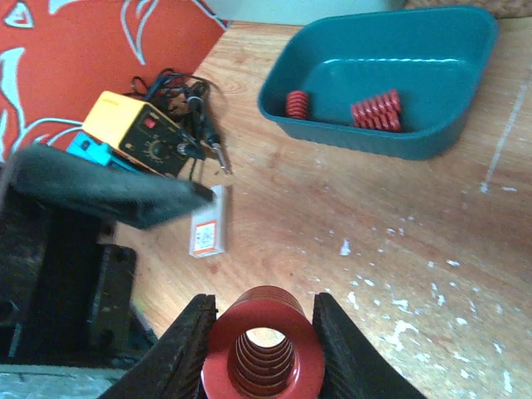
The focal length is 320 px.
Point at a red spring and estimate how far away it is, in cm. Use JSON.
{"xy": [296, 99], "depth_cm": 43.7}
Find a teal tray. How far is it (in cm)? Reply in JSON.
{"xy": [427, 53], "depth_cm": 38.0}
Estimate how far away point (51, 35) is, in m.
0.533
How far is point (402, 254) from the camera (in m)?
0.313
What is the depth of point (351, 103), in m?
0.422
